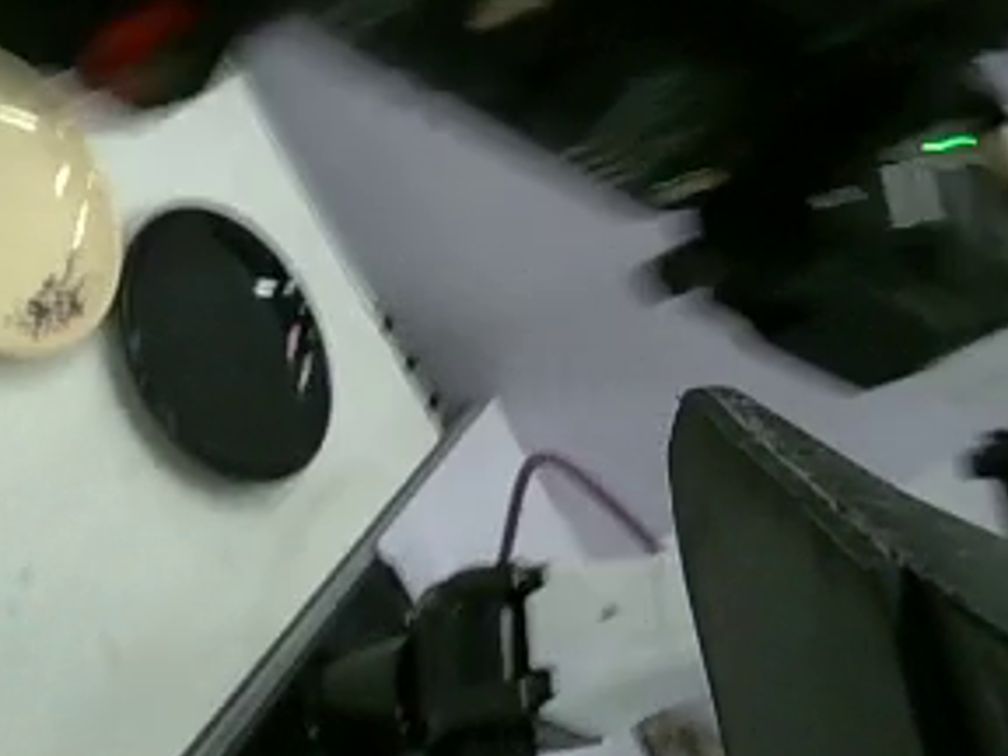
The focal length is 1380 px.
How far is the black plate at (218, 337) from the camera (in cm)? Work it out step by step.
Actual size ≈ 14.6 cm
Edge pixels: (161, 215), (280, 477)
Size in the image = √((280 - 161)² + (477 - 215)²) = 288 px
Depth = focal length · actual size / size in the image = 1380 · 14.6 / 288 = 70.0 cm
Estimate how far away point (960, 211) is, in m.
0.27
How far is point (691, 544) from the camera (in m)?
0.14
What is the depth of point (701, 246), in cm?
28.1
